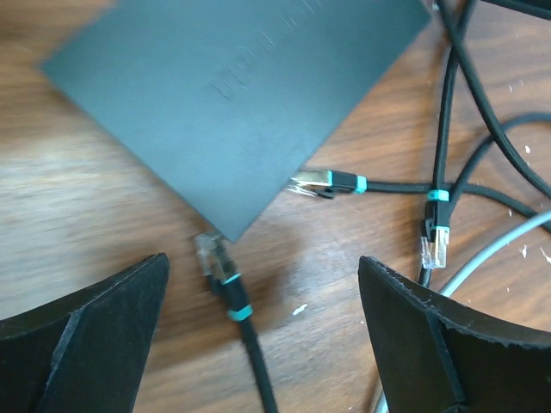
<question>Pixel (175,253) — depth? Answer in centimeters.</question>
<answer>Somewhere near 16.0 cm.</answer>
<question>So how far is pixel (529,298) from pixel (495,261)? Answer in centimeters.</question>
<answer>Roughly 4.4 cm.</answer>
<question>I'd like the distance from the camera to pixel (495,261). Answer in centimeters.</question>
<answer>Roughly 22.7 cm from the viewpoint.</answer>
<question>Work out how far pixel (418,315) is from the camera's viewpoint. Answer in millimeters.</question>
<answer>About 89 mm.</answer>
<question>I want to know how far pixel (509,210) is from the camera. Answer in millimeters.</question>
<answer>Approximately 230 mm.</answer>
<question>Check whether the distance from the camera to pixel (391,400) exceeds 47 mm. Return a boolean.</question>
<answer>True</answer>
